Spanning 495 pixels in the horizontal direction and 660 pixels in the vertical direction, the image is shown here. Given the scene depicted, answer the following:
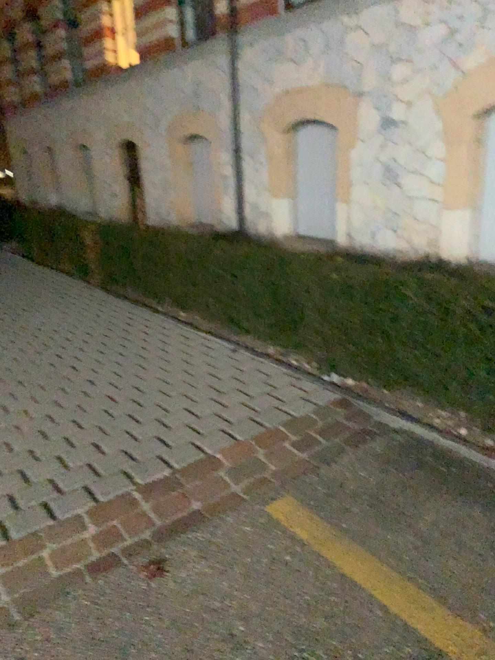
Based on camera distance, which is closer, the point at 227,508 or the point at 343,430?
the point at 227,508

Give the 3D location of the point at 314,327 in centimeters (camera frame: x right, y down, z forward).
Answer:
(46, 3, 369)

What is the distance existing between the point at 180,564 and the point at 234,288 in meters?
2.53

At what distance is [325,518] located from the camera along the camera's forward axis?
2379mm

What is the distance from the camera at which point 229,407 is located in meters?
3.39

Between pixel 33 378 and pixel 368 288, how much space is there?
248 cm

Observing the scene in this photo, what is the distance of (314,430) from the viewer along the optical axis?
3.06 meters

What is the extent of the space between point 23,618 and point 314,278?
2510 millimetres

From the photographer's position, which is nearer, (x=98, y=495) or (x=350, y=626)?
(x=350, y=626)

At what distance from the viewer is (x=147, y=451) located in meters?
2.94

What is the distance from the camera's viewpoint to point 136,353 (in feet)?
14.2

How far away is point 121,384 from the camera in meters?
3.86

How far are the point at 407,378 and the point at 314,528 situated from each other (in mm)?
1187

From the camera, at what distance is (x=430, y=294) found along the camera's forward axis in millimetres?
2875

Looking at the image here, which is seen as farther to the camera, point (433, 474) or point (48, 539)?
point (433, 474)

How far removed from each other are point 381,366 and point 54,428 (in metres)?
2.00

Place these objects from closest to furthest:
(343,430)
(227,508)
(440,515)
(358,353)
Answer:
(440,515), (227,508), (343,430), (358,353)

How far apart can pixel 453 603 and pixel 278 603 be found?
1.97 feet

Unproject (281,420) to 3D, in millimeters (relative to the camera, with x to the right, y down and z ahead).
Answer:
(203, 572, 3201)

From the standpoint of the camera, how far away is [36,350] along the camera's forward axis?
14.8ft

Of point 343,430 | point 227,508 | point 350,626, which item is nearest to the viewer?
point 350,626

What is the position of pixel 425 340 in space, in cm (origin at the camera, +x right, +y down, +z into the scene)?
(96, 9, 292)

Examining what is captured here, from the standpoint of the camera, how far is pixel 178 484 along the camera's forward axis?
264 centimetres
